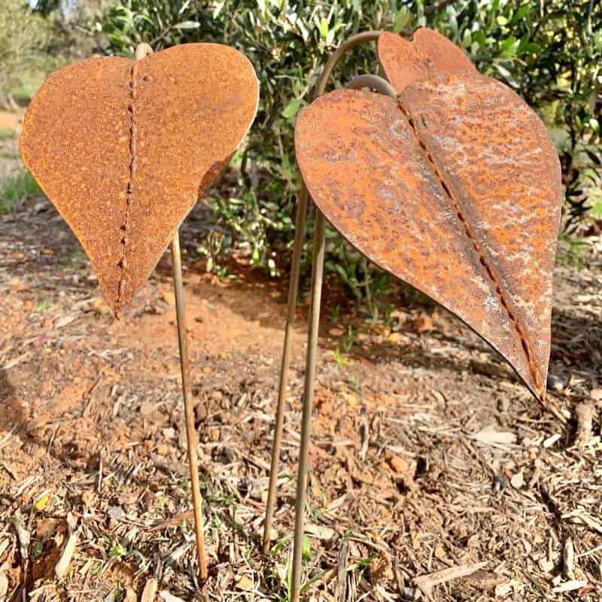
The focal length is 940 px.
The camera is separated from point (65, 138) by 894 millimetres.
The camera depth at the metal garden stake near (141, 168) is 865 millimetres.
The direct distance between the metal garden stake near (141, 168) and the leaf central seam near (481, 254) works out to 317 millimetres.
The leaf central seam near (481, 254) is at a depth of 789 millimetres.
In camera coordinates, point (42, 135) has a depth of 901 millimetres.
